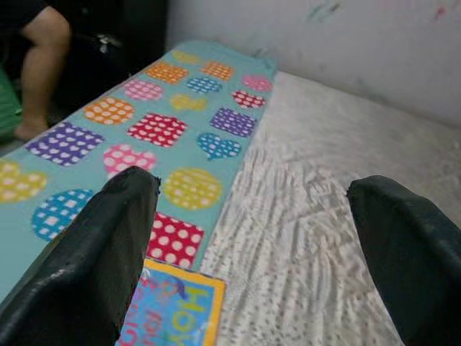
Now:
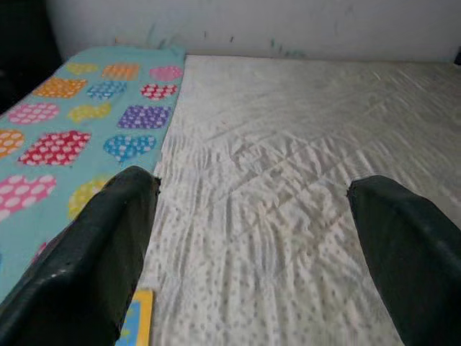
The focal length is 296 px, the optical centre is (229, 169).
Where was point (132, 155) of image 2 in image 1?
[220, 156]
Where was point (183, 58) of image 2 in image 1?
[273, 72]
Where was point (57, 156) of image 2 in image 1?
[159, 137]
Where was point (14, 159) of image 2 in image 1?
[124, 129]
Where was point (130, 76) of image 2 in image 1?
[225, 78]
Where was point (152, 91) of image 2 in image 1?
[242, 98]
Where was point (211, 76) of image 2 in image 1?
[296, 98]
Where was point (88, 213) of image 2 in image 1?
on the gripper
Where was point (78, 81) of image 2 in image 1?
[180, 69]
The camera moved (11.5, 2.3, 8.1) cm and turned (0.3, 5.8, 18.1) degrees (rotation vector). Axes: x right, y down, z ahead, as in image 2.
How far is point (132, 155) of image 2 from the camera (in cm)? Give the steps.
In image 1: (220, 156)
Lens distortion: small
Corrected for the turn = (220, 156) rotated by (-0.3, -5.8, -18.1) degrees = (187, 166)
Parallax in x = 187 - 132 = 55 px
Pixels from centre = 187 - 229 = -42 px
Depth = (focal length * move right - pixels from centre * move ahead) / parallax = (296 * 11.5 - (-42) * 8.1) / 55 = (3404 - (-340.2)) / 55 = 3744.2 / 55 = 68.1 cm
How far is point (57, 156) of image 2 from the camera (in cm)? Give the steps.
In image 1: (159, 137)
Lens distortion: small
Corrected for the turn = (159, 137) rotated by (-0.3, -5.8, -18.1) degrees = (120, 166)
Parallax in x = 120 - 57 = 63 px
Pixels from centre = 120 - 229 = -109 px
Depth = (focal length * move right - pixels from centre * move ahead) / parallax = (296 * 11.5 - (-109) * 8.1) / 63 = (3404 - (-882.9)) / 63 = 4286.9 / 63 = 68.0 cm
